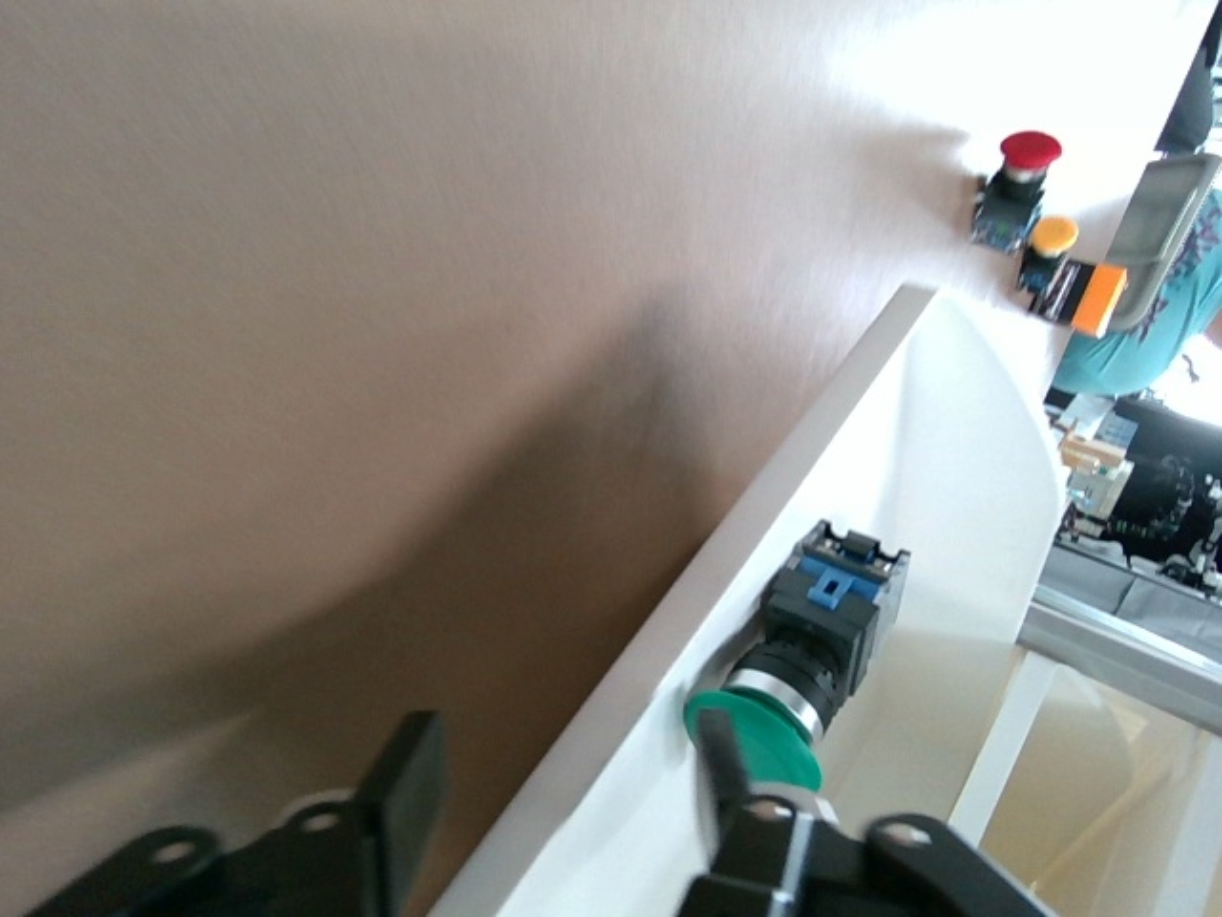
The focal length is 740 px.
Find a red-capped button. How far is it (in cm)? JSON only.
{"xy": [1028, 151], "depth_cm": 47.9}
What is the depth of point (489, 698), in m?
0.27
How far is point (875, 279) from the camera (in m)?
0.41
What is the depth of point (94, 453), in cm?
13.1
